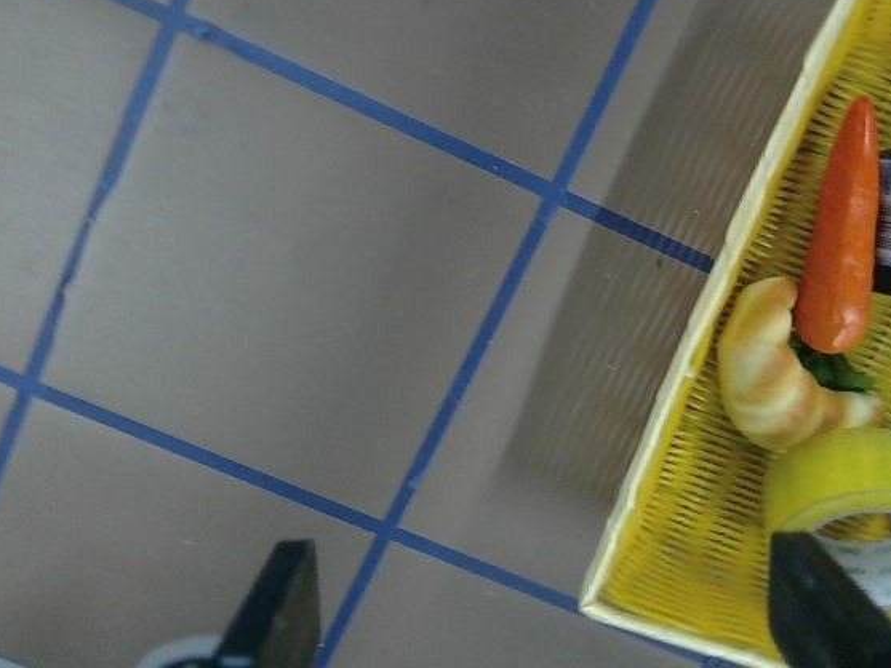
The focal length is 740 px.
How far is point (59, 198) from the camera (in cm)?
43.1
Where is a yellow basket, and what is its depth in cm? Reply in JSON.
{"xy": [677, 576], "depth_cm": 45.4}
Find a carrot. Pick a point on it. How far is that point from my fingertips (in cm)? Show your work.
Where the fingertips would meet: pixel (539, 557), depth ≈ 16.0 cm
Carrot: pixel (834, 301), depth ≈ 41.0 cm
Ahead = object depth − fingertip depth = 41.0 − 16.0 = 25.0 cm
Right of the fingertips ≈ 18.1 cm
Down from the fingertips ≈ -4.8 cm
Distance = √(ahead² + right² + down²) = √(25.0² + 18.1² + (-4.8)²) = 31.2 cm
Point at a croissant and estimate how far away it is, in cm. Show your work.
Pixel: (776, 403)
Edges: (732, 310), (820, 430)
Apparent size = √((820 − 732)² + (430 − 310)²) = 149 px
Actual size ≈ 8.4 cm
Distance from the camera = focal length × actual size / apparent size = 740 × 8.4 / 149 = 41.7 cm
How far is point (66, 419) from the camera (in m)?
0.46
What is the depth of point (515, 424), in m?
0.46
